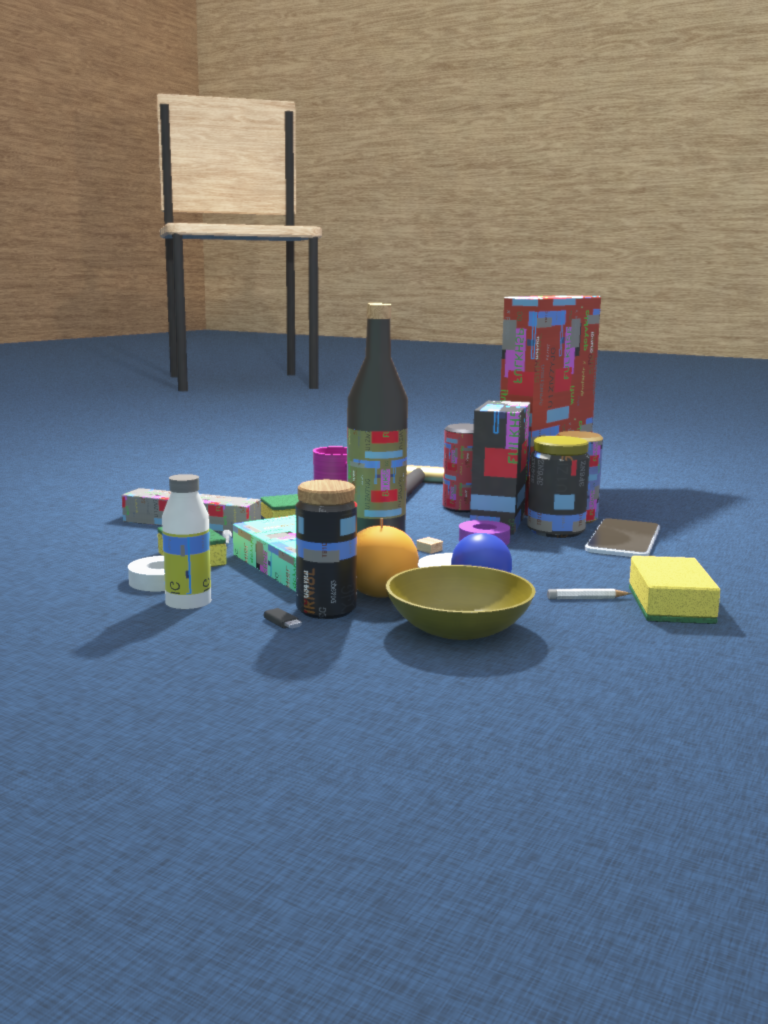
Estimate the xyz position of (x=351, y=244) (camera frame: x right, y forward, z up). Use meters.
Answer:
(-0.168, 4.980, 1.380)

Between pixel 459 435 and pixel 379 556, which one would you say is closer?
pixel 379 556

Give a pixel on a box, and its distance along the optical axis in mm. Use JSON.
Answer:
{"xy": [500, 462], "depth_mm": 1275}

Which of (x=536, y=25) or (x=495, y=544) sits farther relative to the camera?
(x=536, y=25)

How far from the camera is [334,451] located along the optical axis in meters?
1.477

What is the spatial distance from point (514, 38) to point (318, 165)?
1171 millimetres

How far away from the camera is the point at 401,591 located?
971 mm

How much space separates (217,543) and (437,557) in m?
0.264

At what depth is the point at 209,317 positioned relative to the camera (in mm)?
5531

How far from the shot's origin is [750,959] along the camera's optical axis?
1.625 feet

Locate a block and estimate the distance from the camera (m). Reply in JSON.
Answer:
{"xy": [429, 545], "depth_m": 1.200}

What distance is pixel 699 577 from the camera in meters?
0.996

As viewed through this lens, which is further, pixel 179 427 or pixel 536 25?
pixel 536 25

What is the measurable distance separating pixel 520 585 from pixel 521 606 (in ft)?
0.242

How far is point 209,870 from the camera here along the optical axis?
56.2 centimetres

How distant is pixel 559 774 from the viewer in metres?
0.676

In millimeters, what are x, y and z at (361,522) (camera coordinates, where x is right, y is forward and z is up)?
(-28, 1210, -13)

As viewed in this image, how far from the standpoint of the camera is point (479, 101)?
4.493 meters

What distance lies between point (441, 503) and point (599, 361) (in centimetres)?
260.5
